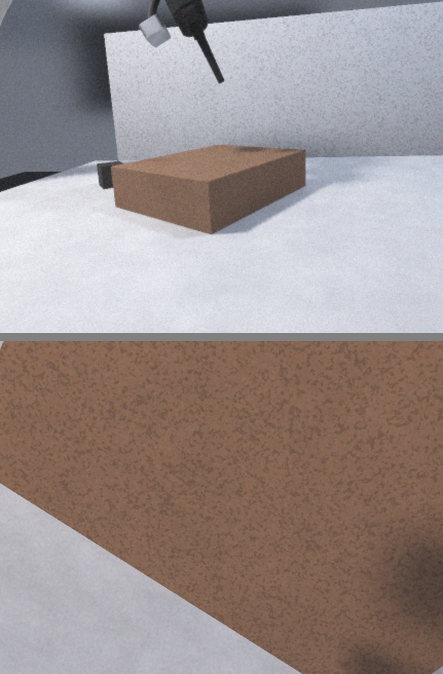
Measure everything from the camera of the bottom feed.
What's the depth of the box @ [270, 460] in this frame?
~0.197 m

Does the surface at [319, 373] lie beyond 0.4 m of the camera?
no

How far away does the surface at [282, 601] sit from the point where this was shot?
~0.231 m

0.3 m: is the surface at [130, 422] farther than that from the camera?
no

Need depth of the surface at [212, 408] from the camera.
~0.190 m

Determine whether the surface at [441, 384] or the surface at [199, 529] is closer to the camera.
the surface at [441, 384]

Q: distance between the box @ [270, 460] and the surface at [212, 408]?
~0.033 m

